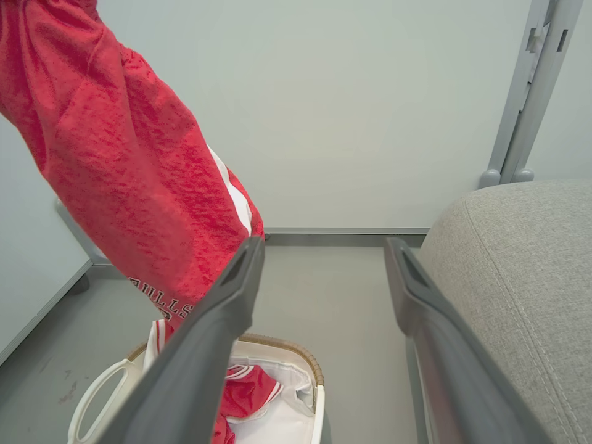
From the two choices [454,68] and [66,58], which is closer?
[66,58]

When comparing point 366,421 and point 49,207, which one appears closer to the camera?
point 366,421

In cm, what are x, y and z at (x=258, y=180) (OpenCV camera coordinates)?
(-9.1, -10.0, 73.6)

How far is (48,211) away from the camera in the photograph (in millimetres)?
657

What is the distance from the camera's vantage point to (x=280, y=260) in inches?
32.19

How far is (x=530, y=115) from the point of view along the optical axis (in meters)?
0.563

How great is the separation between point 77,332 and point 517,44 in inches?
42.34

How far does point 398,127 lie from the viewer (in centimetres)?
61.6

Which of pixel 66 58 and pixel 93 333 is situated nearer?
pixel 66 58

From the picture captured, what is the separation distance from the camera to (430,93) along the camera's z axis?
57.0 centimetres

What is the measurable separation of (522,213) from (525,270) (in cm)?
9.0

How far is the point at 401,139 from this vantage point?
628 millimetres

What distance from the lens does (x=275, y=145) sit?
678 mm

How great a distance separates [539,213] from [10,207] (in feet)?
2.806

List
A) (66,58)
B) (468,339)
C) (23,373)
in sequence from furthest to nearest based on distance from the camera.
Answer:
(23,373) > (66,58) > (468,339)

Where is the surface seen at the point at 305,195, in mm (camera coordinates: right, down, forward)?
(24, -64, 742)

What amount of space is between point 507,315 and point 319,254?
58.3 centimetres

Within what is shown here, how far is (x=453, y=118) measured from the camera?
590mm

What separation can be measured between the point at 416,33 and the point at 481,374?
0.613 m

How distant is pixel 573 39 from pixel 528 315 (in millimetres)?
552

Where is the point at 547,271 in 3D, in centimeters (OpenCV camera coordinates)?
(22.7, 4.4, 25.6)

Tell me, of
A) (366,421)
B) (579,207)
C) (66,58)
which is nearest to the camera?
(66,58)

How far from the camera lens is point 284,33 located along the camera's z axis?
21.53 inches
